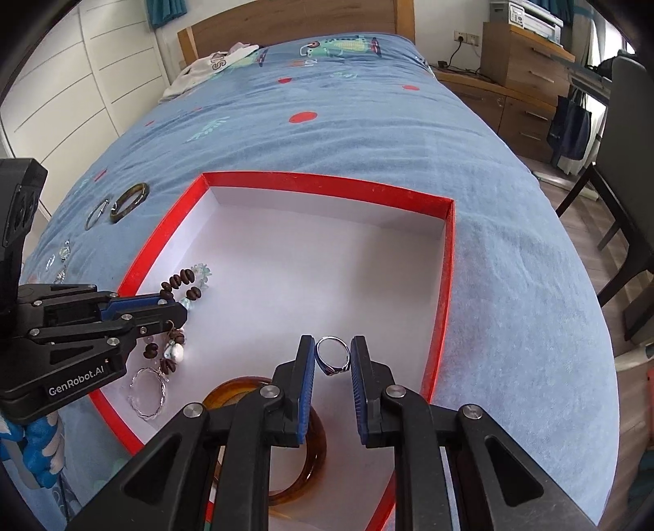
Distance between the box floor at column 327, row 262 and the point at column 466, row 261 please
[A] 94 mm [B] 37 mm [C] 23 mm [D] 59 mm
[A]

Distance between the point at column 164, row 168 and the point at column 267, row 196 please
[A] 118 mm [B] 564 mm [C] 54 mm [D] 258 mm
[D]

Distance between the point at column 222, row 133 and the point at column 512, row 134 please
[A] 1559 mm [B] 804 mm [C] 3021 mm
[A]

